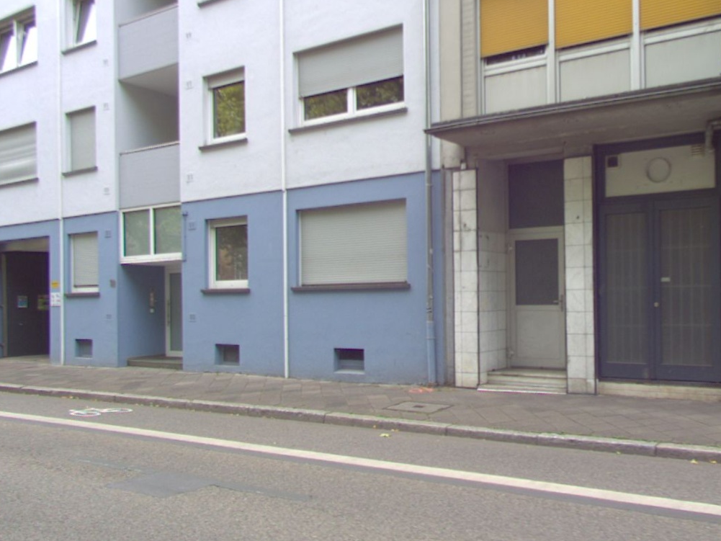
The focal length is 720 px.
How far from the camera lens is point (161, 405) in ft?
38.1

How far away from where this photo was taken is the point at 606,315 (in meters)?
9.45

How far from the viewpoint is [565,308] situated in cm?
1070

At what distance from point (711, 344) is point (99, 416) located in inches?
333

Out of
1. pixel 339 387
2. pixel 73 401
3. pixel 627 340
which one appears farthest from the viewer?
pixel 73 401

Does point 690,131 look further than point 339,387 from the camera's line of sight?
No

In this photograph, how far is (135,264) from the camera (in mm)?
16286

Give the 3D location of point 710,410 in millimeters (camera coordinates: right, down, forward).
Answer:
(4199, 1633, 8101)

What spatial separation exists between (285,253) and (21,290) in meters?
11.3

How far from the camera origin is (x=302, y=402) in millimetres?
10677

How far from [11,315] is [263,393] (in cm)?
1203

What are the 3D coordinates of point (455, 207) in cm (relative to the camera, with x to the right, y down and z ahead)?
(147, -93, 1093)

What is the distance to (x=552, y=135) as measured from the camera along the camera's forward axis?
9.98m

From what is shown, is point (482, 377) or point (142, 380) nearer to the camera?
point (482, 377)

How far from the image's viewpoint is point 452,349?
35.8ft

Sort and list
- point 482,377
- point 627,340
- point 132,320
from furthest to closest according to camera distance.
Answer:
1. point 132,320
2. point 482,377
3. point 627,340

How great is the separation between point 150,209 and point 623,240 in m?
10.4

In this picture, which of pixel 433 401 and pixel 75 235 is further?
pixel 75 235

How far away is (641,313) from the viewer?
9.14 metres

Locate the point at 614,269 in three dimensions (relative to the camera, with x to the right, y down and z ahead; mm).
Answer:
(3456, -24, 9400)

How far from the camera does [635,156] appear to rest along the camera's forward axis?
9.29m

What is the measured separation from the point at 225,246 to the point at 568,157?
25.9 ft

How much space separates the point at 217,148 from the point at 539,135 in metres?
6.88
